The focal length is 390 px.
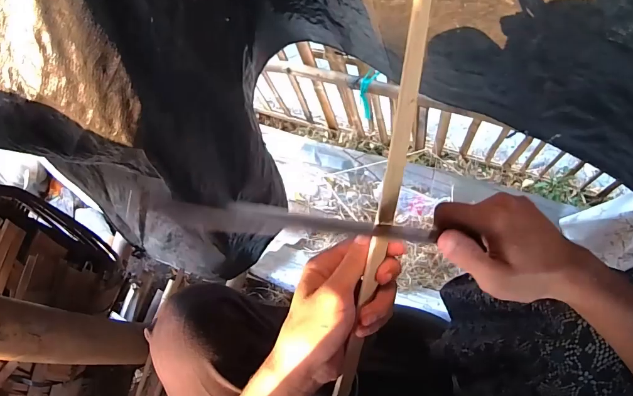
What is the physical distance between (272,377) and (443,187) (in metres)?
1.069

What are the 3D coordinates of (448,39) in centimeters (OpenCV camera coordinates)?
(22.6, -26.5, 59.2)

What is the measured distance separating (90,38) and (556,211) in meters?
1.290

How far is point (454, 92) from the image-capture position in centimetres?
74.0

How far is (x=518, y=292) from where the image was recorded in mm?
241

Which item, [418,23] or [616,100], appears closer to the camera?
[418,23]

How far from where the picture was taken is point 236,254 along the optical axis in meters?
0.852

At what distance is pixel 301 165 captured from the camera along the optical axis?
4.556ft

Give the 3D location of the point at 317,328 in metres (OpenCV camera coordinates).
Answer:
(0.000, 0.088, 0.250)

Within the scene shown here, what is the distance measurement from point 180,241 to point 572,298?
995 mm

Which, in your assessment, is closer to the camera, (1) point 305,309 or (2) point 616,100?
(1) point 305,309

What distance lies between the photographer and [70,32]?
0.331m

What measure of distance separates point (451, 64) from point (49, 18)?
0.645m

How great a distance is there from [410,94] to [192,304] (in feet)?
0.813

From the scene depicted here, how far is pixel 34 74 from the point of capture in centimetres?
35.5

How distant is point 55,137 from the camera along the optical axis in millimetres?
463

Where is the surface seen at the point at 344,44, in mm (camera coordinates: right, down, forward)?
(66, -370, 878)

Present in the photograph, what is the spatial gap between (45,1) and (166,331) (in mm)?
350

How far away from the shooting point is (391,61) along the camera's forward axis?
0.755 meters

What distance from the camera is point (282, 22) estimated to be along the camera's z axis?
867mm
